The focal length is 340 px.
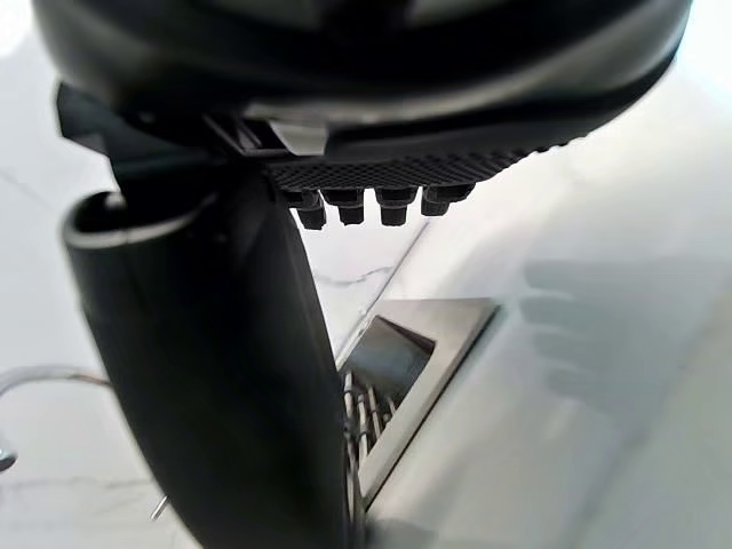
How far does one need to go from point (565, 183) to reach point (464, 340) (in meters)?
0.06

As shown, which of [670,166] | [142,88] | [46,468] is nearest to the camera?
[142,88]

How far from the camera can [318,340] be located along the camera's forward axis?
67 mm

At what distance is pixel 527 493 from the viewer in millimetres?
56

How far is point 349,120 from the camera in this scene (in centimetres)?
5.3

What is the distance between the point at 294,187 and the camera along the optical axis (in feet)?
0.27

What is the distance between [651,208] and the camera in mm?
66

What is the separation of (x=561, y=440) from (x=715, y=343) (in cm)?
3.8

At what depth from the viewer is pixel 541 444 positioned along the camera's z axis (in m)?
0.06

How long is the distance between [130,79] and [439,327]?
0.406 ft

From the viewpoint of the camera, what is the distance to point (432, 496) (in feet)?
0.24

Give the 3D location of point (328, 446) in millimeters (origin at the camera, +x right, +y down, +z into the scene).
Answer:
(-8, 33, 69)

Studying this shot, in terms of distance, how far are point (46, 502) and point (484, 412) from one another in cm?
81.7

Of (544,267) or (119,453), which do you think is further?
(119,453)

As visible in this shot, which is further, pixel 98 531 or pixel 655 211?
pixel 98 531

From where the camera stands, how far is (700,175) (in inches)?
3.29

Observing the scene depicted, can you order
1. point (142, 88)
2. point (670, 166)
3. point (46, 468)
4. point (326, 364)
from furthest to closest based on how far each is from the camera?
1. point (46, 468)
2. point (670, 166)
3. point (326, 364)
4. point (142, 88)

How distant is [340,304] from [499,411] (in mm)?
529

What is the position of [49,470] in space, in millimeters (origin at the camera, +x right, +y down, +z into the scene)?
(-529, 314, 565)

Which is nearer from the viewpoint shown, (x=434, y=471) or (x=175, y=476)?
(x=175, y=476)

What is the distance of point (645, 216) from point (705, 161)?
4.0cm

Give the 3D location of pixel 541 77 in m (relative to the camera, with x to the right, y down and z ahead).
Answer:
(0.024, -0.028, 0.048)

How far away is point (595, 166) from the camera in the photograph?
11.9 cm
